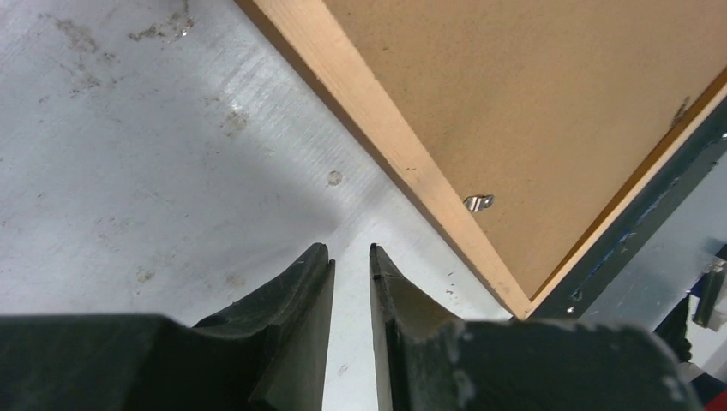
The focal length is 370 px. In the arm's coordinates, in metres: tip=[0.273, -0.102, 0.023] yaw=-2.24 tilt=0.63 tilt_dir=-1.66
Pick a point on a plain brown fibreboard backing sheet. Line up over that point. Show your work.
Plain brown fibreboard backing sheet: at (538, 90)
Where the gripper would land: (328, 229)
Gap right in the image: about 0.110 m
Gap up in the image: about 0.049 m
Image right, in the arm's axes = (cos(yaw), sin(yaw)) = (cos(-2.24), sin(-2.24)) = (-0.620, -0.784)
Image up, in the arm's axes = (-sin(yaw), cos(yaw)) = (0.784, -0.620)
Move = gap right * image right + gap up * image up = 0.110 * (-0.620, -0.784) + 0.049 * (0.784, -0.620) = (-0.030, -0.117) m
New position = tip + move = (0.273, -0.102) + (-0.030, -0.117) = (0.243, -0.219) m
Length of the move = sqrt((-0.030)^2 + (-0.117)^2) = 0.121 m
Already lined up (within 0.02 m)? 0.121 >= 0.02, so no
